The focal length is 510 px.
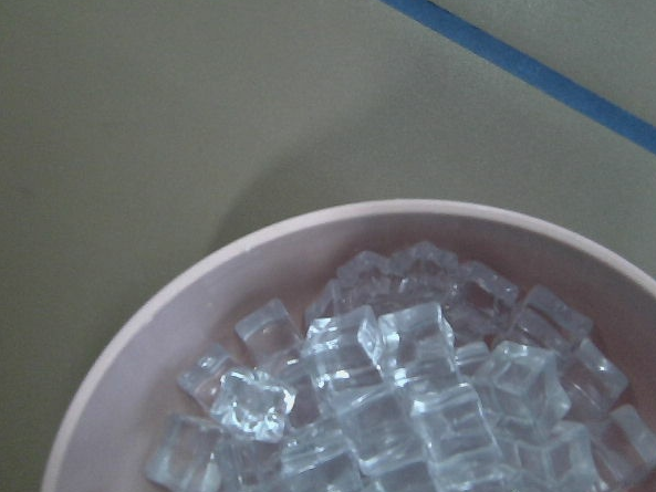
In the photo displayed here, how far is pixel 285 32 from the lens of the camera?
0.733 ft

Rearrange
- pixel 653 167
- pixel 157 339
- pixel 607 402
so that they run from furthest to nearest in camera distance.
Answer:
pixel 653 167 → pixel 607 402 → pixel 157 339

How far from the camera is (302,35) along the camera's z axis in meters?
0.22

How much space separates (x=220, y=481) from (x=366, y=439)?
5.7cm

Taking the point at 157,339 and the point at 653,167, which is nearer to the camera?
the point at 157,339

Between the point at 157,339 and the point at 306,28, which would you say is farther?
the point at 306,28

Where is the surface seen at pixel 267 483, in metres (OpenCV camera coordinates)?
(-0.021, 0.083, 0.177)

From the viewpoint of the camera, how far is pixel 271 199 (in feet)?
0.74

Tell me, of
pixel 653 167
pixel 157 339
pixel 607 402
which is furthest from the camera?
pixel 653 167

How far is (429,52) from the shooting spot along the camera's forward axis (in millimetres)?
221

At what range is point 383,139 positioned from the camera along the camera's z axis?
8.81 inches

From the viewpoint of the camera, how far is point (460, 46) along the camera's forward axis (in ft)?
0.72

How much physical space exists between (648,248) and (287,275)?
6.35 inches

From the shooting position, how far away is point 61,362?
234 mm

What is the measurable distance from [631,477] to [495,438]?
0.05m

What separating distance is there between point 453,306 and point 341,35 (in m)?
0.13

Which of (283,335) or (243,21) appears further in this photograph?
(243,21)

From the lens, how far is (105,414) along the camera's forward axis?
14.7 centimetres

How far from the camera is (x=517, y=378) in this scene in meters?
0.17

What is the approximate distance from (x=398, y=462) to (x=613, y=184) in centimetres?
15.0

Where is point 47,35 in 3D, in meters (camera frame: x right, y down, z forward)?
(-0.124, -0.093, 0.228)

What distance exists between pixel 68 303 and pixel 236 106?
4.60 inches

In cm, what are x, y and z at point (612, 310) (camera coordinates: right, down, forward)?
(8.5, 1.9, 15.2)
